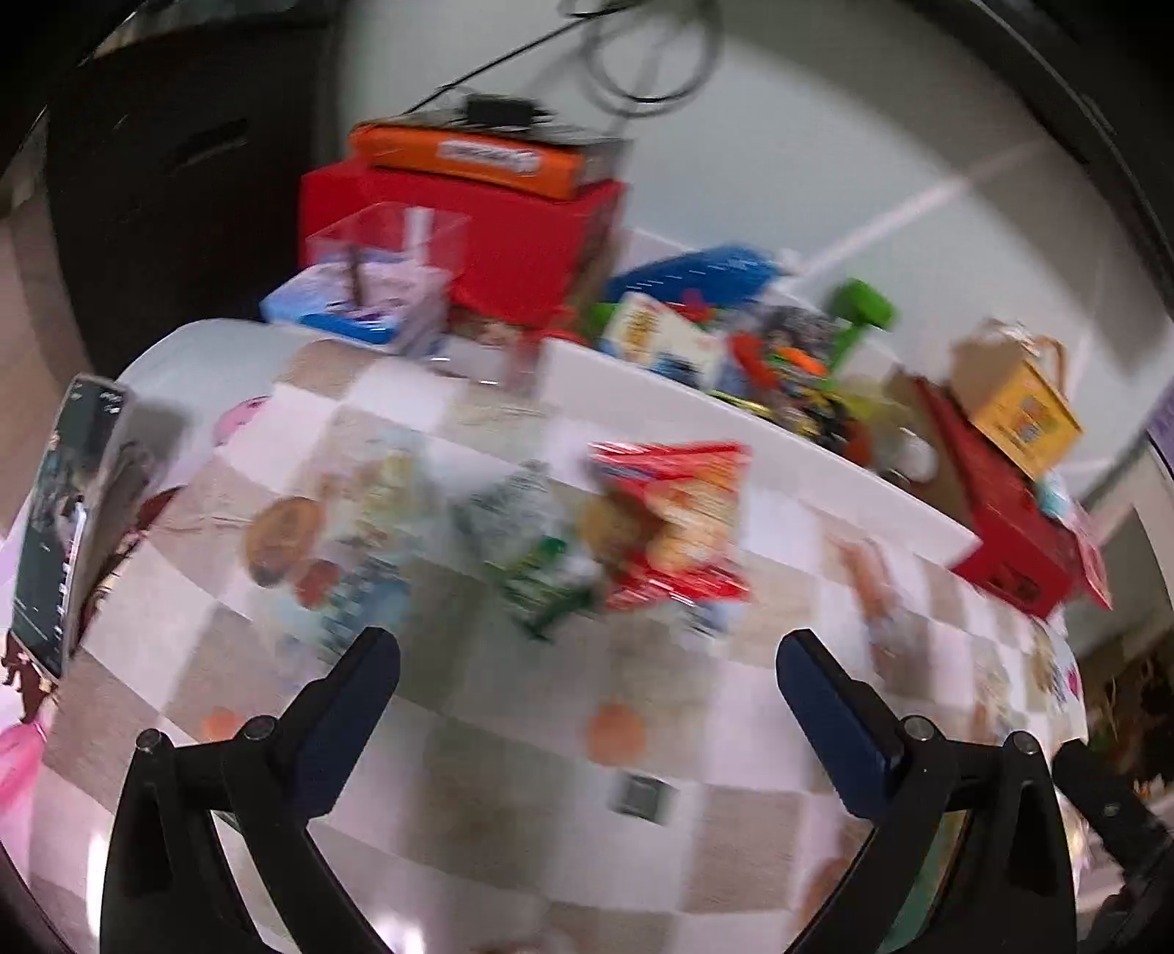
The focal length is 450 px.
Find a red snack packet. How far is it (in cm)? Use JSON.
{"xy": [687, 485], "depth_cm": 20.1}
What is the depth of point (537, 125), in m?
0.325
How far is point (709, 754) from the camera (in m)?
0.186
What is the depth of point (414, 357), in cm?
36.8
